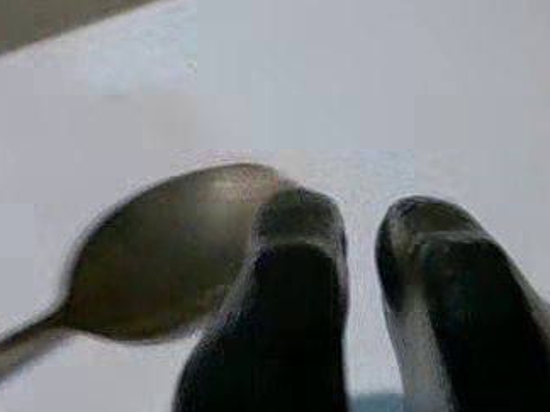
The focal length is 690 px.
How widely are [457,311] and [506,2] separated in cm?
20.4

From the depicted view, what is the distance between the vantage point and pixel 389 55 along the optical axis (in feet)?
0.752

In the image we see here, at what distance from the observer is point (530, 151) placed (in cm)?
20.5

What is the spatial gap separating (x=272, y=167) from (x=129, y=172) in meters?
0.041

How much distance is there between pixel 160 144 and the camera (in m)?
0.208

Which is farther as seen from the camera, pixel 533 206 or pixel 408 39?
pixel 408 39

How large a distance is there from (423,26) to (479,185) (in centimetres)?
7.0

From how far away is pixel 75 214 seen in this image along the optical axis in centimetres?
19.3

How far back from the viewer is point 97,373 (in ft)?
0.546

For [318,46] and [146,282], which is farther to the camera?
[318,46]

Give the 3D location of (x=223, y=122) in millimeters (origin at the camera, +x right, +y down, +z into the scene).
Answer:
(-16, -26, 213)

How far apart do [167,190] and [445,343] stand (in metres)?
0.129

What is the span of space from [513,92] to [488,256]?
6.15 inches

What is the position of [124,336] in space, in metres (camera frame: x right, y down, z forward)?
(-0.035, 0.031, 0.166)

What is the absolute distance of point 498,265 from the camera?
0.254 feet

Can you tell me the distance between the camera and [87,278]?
173mm

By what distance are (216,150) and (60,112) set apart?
5.2cm

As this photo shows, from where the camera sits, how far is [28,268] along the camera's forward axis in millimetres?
184

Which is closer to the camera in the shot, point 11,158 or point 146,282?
point 146,282

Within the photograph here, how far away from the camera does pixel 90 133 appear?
0.693 ft

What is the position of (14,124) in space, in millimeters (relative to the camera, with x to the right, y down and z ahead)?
(-80, -25, 215)
